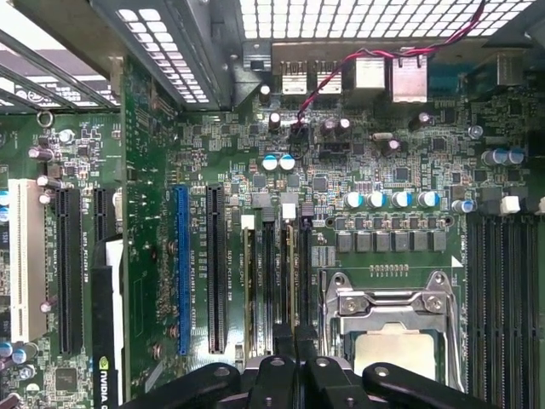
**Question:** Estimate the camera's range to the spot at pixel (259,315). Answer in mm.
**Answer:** Its depth is about 186 mm.

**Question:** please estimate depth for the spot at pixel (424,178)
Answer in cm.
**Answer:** The camera is 18.8 cm from the spot at pixel (424,178).

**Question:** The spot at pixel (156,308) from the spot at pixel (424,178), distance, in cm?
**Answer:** About 15.4 cm apart.

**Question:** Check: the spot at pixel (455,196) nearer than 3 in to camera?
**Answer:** No.

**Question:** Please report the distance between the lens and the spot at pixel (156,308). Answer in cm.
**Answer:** The spot at pixel (156,308) sits about 14.3 cm away.

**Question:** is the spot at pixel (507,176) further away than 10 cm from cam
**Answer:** Yes.

